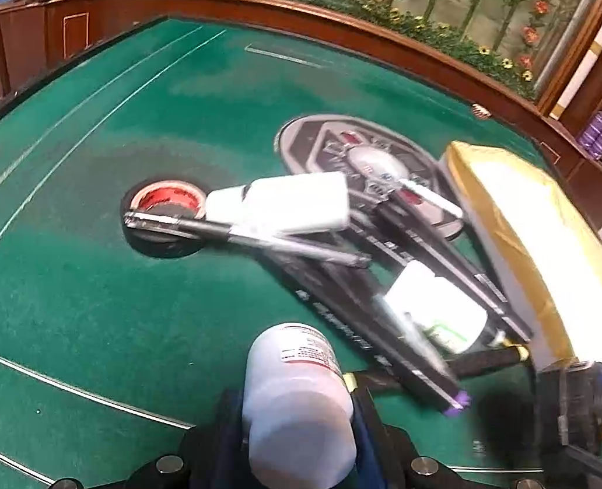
- I want to know how far the small white bottle located at (296, 407) is from the camera. [cm] Leave out the unit.
= 9.0
- I want to know how far the green table located at (24, 321) is from the camera. [cm] Leave out the unit.
= 14.6
- I want to know how far the tape roll located at (164, 203) is from the camera. [cm] Leave out the unit.
= 22.7
- I want to know how far the spot at (165, 374) is from the camera. [cm] Leave out the unit.
= 15.3
- I want to know how far the spot at (335, 348) is from the camera. [cm] Leave out the unit.
= 18.7
- I want to know how far the spot at (277, 21) is from the camera. [cm] Leave out the unit.
= 109.5
